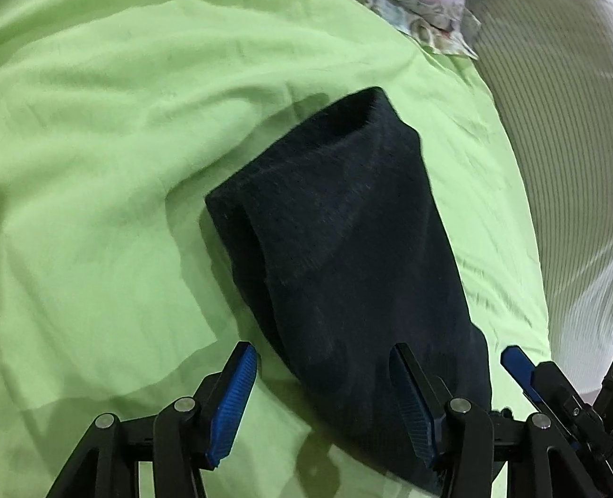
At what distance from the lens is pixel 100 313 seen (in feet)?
0.276

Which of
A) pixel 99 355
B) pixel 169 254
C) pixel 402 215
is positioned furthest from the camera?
pixel 402 215

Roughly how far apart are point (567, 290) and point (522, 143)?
0.394 meters

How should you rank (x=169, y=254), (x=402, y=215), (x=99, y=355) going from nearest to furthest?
(x=99, y=355) < (x=169, y=254) < (x=402, y=215)

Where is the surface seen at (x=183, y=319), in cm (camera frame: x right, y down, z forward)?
(-4.9, 2.7, 10.6)

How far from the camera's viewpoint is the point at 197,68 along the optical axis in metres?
0.112

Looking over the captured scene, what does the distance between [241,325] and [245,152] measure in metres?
0.078

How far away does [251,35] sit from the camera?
129mm

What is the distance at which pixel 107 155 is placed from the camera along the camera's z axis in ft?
0.290

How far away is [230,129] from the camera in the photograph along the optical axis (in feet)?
0.403

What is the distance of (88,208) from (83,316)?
3.8 centimetres

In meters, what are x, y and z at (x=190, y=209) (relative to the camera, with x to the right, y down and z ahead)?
(-0.047, -0.017, 0.112)

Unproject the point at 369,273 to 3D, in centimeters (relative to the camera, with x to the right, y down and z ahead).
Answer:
(3.1, 1.2, 14.1)

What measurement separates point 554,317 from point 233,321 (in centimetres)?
82.3

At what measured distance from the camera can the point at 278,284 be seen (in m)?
0.105

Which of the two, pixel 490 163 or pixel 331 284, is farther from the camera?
pixel 490 163

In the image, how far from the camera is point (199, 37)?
11.1cm

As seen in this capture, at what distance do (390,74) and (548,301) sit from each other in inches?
27.08

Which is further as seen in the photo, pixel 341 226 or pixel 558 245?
pixel 558 245

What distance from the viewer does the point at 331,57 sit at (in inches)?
6.49

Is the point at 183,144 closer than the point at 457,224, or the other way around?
the point at 183,144

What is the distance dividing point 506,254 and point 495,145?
0.161m

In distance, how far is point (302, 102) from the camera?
14.7 cm
